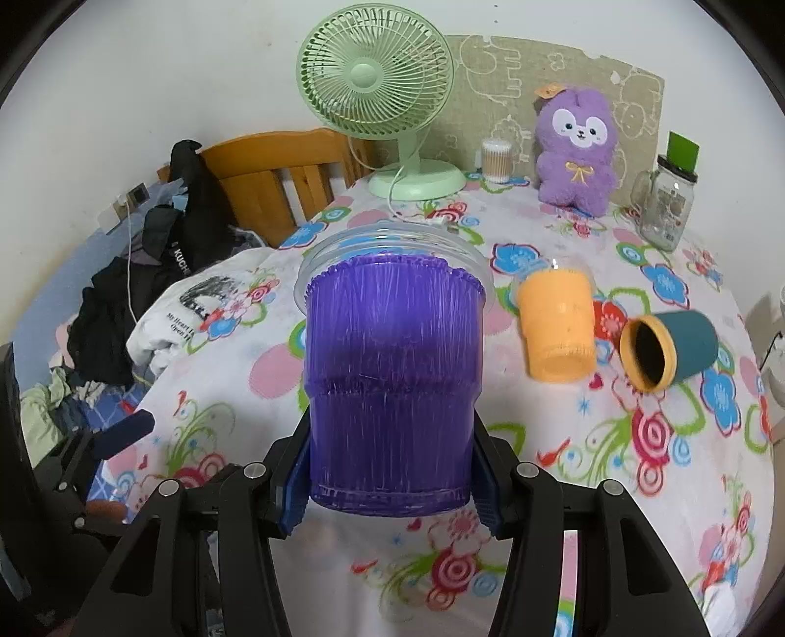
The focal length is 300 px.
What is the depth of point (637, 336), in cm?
20.8
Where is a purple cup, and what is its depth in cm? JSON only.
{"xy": [393, 332], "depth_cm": 7.7}
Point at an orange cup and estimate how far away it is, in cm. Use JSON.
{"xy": [554, 299], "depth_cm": 19.7}
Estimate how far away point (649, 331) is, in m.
0.197
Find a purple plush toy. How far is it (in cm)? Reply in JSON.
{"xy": [576, 134], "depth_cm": 31.3}
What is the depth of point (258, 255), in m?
0.646
